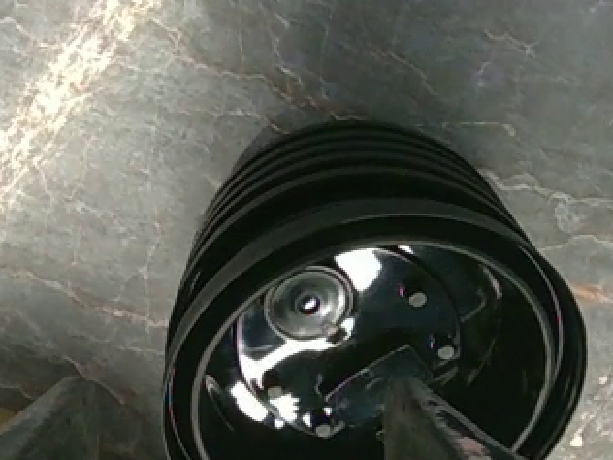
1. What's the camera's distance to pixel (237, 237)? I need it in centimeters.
17.0 centimeters.
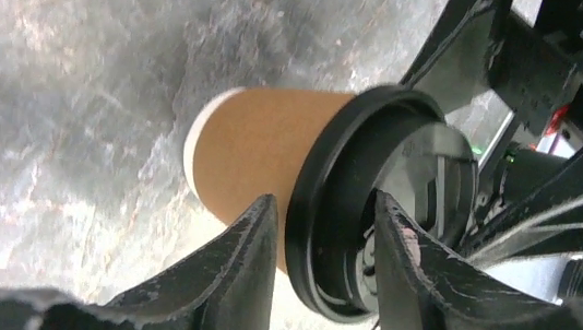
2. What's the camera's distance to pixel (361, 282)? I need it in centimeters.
15.0 centimeters.
